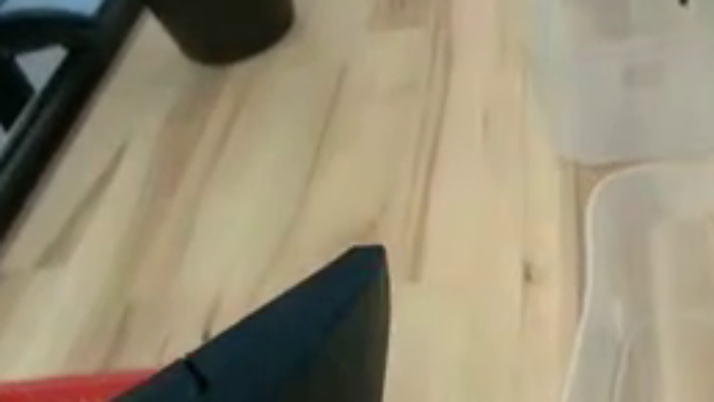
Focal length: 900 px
> Measured from the camera, is the surface at 326,315 farther than the surface at 263,218? Answer in JSON.
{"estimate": false}
> distance from the surface at 627,17 to the surface at 456,216 in cm? Answer in JSON.
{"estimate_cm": 18.7}
> Which is the more distant of the surface at 627,17 and the surface at 693,254? Answer in JSON.
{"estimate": "surface at 627,17"}
> What is the depth value of the surface at 640,89 in cm? Answer in JSON.
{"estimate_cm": 43.2}
> I'd like the distance from the camera to the surface at 456,216. I need it in cm. Answer in JSON.
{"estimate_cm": 46.0}
